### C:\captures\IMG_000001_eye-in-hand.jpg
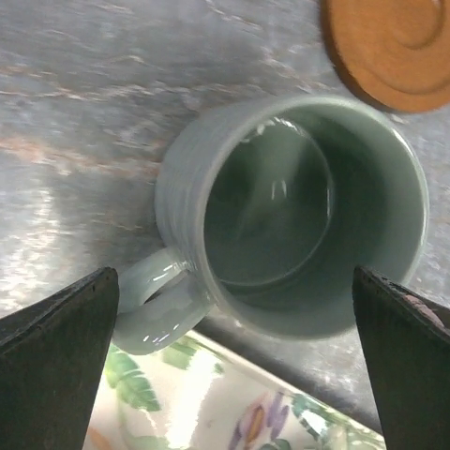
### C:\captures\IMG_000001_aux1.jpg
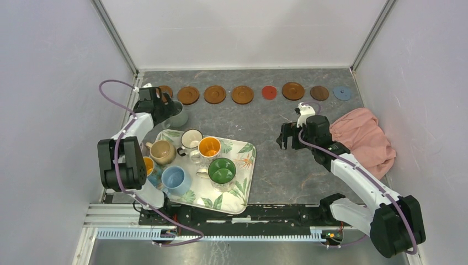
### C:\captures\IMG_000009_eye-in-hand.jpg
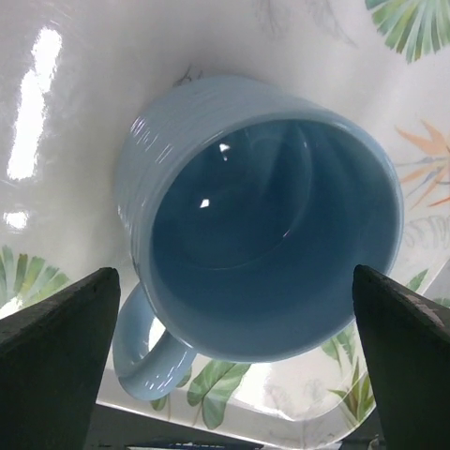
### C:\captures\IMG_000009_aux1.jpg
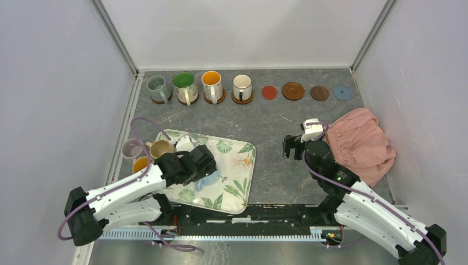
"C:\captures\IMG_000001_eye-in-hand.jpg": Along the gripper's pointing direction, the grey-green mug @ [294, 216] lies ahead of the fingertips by 6.5 cm.
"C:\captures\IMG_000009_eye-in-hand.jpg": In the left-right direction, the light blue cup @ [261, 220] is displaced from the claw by 1.4 cm to the right.
